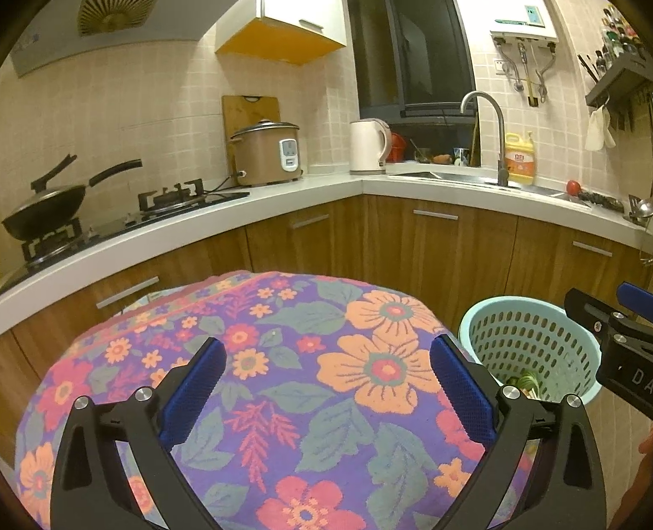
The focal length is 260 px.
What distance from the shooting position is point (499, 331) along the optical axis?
1.309ft

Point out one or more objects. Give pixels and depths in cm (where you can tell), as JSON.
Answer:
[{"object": "black wok", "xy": [44, 209]}, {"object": "basket", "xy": [533, 347], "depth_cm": 36.4}]

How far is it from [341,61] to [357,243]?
1082 millimetres

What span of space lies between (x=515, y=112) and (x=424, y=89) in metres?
0.513

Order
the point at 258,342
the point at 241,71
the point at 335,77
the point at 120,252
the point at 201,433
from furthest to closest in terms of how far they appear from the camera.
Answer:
the point at 335,77, the point at 241,71, the point at 120,252, the point at 258,342, the point at 201,433

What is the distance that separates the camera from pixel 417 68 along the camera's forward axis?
1042 mm

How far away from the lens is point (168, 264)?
1.436 feet

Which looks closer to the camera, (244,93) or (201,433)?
(201,433)

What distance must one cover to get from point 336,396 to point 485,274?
2.128 ft

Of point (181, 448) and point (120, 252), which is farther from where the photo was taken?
point (120, 252)

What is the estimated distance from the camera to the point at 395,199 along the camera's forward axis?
774 mm

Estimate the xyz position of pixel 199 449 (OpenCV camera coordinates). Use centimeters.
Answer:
(-10.2, 14.7, 14.7)

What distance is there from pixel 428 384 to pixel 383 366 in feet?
0.155

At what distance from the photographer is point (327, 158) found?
4.212ft

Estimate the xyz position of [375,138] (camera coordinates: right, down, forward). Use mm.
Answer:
(196, -510, 936)

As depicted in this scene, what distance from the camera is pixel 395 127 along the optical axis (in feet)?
4.138

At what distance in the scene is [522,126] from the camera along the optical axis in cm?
77.1

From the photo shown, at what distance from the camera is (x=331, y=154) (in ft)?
4.118
